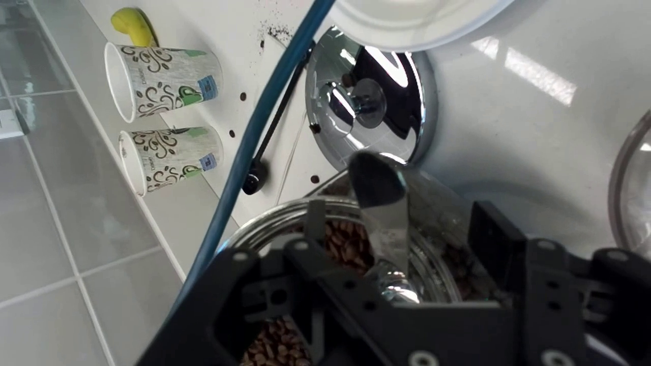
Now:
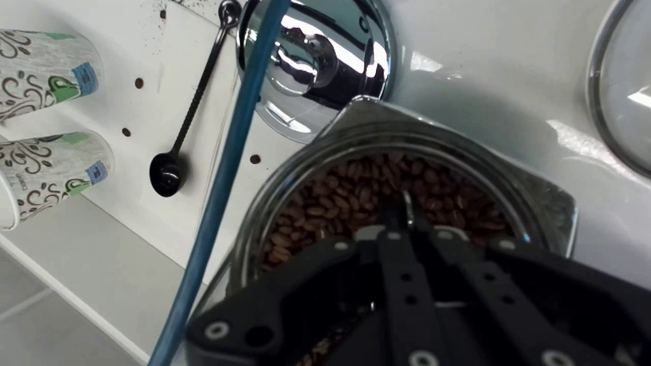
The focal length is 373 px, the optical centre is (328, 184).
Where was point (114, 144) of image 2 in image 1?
[224, 141]
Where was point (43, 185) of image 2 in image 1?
[166, 167]
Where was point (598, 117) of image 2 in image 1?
[619, 229]
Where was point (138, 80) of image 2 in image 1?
[243, 94]
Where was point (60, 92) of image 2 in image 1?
[187, 98]
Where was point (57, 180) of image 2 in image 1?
[176, 165]
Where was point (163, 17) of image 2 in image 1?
[262, 46]
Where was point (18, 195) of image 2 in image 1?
[147, 173]
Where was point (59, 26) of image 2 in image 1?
[198, 43]
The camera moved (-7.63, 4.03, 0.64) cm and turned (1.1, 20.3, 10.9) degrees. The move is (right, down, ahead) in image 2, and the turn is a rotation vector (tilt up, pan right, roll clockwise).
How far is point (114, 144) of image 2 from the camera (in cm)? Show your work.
In image 1: (224, 141)
Lens distortion: small
With the camera's turn undone = (224, 141) rotated by (-1.1, -20.3, -10.9) degrees = (52, 179)
Disparity in x = 52 - 114 = -62 px
Pixels from centre = 52 - 328 = -276 px
Depth = (focal length * move right - pixels from centre * move ahead) / disparity = (373 * (-7.63) - (-276) * 0.64) / (-62) = (-2845.99 - (-176.64)) / (-62) = -2669.35 / (-62) = 43.1 cm
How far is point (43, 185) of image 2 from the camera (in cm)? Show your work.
In image 1: (166, 167)
Lens distortion: small
With the camera's turn undone = (166, 167) rotated by (-1.1, -20.3, -10.9) degrees = (-28, 225)
Disparity in x = -28 - 43 = -71 px
Pixels from centre = -28 - 328 = -356 px
Depth = (focal length * move right - pixels from centre * move ahead) / disparity = (373 * (-7.63) - (-356) * 0.64) / (-71) = (-2845.99 - (-227.84)) / (-71) = -2618.15 / (-71) = 36.9 cm
